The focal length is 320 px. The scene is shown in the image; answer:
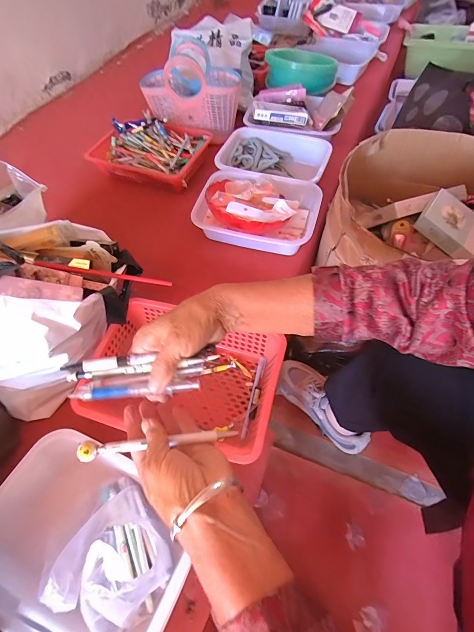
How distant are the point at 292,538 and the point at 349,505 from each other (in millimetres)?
129

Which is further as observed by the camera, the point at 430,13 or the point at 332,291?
the point at 430,13

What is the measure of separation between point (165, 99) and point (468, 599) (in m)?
1.164

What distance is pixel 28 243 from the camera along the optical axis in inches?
21.86

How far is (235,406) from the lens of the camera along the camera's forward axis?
0.592m

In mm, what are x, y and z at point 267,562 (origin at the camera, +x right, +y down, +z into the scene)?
(21, 170, 222)

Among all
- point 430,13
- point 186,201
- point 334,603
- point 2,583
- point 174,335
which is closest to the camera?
point 174,335

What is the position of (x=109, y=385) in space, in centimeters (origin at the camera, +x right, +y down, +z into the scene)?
(-12.2, 6.6, 30.9)

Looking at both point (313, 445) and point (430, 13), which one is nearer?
point (313, 445)

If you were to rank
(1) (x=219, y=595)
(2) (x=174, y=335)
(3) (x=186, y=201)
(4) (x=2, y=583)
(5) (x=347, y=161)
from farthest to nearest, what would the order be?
(3) (x=186, y=201)
(5) (x=347, y=161)
(4) (x=2, y=583)
(2) (x=174, y=335)
(1) (x=219, y=595)

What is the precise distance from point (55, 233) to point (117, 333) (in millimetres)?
207

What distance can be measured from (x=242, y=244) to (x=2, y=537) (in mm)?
689

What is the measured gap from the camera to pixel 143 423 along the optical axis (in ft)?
0.979

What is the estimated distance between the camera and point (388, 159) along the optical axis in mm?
772

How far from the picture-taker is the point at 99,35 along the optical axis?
1412 millimetres

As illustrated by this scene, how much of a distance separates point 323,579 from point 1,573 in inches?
20.33

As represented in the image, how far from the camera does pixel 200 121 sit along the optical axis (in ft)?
3.209

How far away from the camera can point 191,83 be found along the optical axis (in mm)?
984

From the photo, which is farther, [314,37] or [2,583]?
[314,37]

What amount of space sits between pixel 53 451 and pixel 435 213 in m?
0.821

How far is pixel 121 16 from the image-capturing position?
4.819 feet

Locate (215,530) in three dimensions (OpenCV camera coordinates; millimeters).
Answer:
(-15, 150, 226)

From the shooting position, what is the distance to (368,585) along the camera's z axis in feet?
1.903
